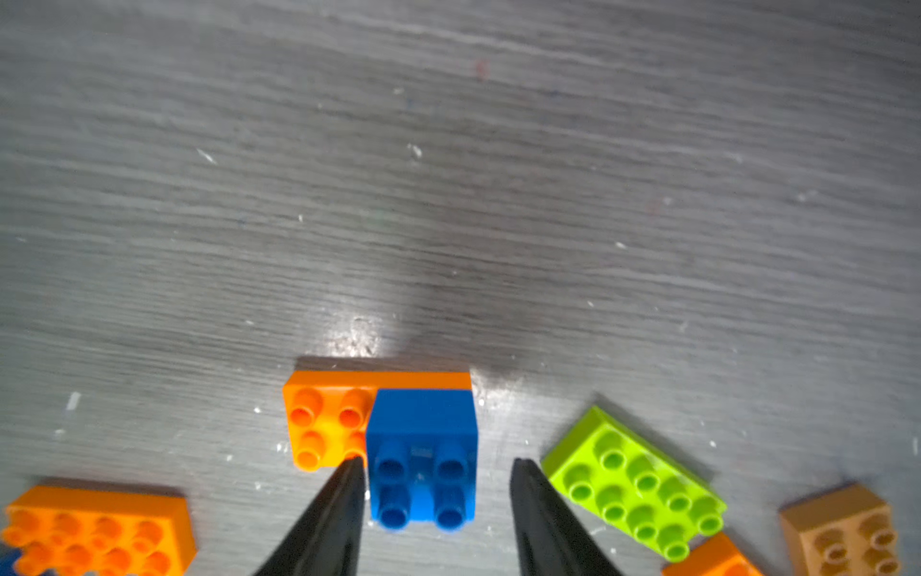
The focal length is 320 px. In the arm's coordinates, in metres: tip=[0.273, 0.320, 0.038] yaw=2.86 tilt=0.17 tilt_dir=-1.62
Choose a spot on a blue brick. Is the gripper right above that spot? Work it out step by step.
Blue brick: at (423, 449)
Spot straight below the gripper: (449, 473)
Offset right in the image ≈ -0.007 m
Offset up in the image ≈ 0.013 m
Image right, in the arm's axes = (cos(yaw), sin(yaw)) = (cos(2.86), sin(2.86)) = (-0.961, 0.278)
Image up, in the arm's axes = (-sin(yaw), cos(yaw)) = (-0.278, -0.961)
Move = offset right × image right + offset up × image up = -0.007 × (-0.961, 0.278) + 0.013 × (-0.278, -0.961) = (0.003, -0.014) m
New position = tip + move = (0.273, 0.320) + (0.003, -0.014) = (0.276, 0.306) m
Distance to move = √(0.003² + (-0.014)²) = 0.014 m
Lined up (within 0.02 m)? 0.014 < 0.02, so yes
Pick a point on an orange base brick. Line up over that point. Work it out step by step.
Orange base brick: at (324, 424)
Spot straight below the gripper: (449, 473)
Offset right in the image ≈ -0.043 m
Offset up in the image ≈ 0.004 m
Image right, in the arm's axes = (cos(yaw), sin(yaw)) = (cos(2.86), sin(2.86)) = (-0.961, 0.278)
Image up, in the arm's axes = (-sin(yaw), cos(yaw)) = (-0.278, -0.961)
Move = offset right × image right + offset up × image up = -0.043 × (-0.961, 0.278) + 0.004 × (-0.278, -0.961) = (0.040, -0.016) m
New position = tip + move = (0.273, 0.320) + (0.040, -0.016) = (0.313, 0.304) m
Distance to move = √(0.040² + (-0.016)²) = 0.043 m
Lined up to begin with (within 0.02 m)? 0.043 ≥ 0.02, so no
